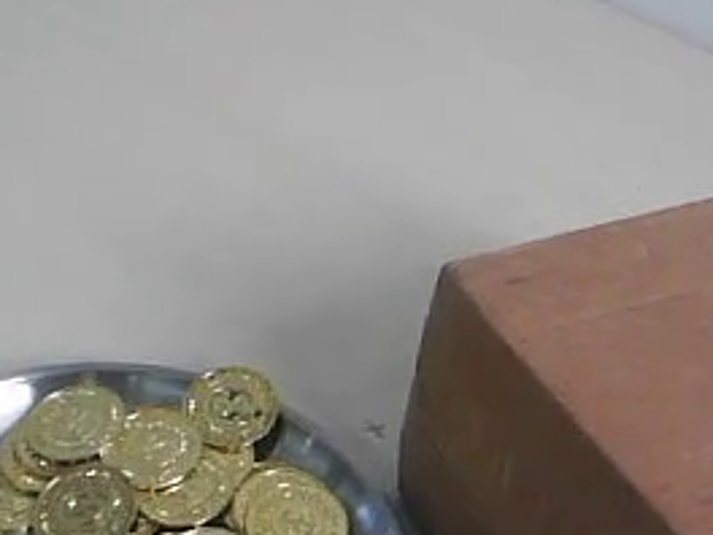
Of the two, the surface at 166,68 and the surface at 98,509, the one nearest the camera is the surface at 98,509.
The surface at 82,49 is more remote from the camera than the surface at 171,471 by 24.1 cm.
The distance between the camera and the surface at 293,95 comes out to 68.3 cm.
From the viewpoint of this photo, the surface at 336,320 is 54.5 cm away.
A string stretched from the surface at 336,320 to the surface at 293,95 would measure 17.8 cm.
